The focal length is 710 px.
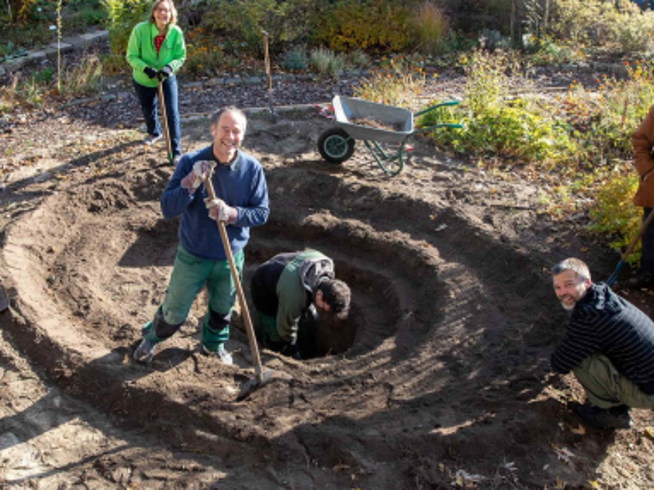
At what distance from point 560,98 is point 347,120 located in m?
3.41

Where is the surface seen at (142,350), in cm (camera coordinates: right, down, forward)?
(-133, 76, 509)

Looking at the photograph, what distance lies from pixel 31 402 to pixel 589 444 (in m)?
3.64

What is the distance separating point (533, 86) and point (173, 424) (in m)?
7.63

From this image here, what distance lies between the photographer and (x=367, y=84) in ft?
31.2

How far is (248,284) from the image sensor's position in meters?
7.03

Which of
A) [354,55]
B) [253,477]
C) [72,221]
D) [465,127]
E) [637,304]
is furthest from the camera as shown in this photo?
[354,55]

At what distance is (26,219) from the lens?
6.62 meters

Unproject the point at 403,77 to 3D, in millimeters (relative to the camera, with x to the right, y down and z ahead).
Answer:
(1051, -2294, 9680)

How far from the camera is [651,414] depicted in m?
4.72

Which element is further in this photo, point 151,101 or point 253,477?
point 151,101

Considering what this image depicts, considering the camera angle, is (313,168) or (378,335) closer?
(378,335)

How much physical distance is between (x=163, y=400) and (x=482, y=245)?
326 centimetres

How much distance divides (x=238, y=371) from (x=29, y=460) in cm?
149

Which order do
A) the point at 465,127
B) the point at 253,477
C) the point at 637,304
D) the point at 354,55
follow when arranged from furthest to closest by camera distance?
the point at 354,55
the point at 465,127
the point at 637,304
the point at 253,477

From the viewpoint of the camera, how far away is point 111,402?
482cm

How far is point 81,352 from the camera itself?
203 inches

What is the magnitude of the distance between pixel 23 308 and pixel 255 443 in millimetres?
2334

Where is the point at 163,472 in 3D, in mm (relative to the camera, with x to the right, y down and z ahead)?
(-991, 1370, 4307)

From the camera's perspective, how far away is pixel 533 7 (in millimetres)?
12926

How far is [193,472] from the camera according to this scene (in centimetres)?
432

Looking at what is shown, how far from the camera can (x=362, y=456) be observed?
4356 millimetres
